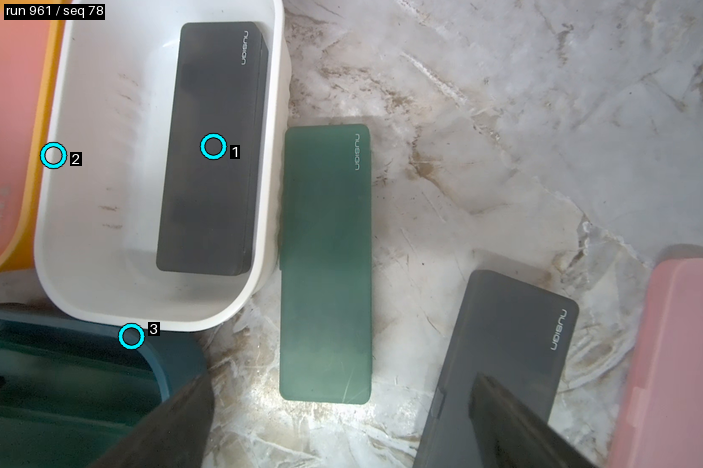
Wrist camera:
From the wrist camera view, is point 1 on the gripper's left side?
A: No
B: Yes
B
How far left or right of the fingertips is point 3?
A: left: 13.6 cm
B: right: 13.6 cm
A
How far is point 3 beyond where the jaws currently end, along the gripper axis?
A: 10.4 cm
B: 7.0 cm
B
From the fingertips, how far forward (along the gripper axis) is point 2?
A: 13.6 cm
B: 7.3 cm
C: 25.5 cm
A
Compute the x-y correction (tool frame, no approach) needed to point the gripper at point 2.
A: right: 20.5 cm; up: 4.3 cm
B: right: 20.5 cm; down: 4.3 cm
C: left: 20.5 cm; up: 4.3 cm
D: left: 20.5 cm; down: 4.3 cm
C
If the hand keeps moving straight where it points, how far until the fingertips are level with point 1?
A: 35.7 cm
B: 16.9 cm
B
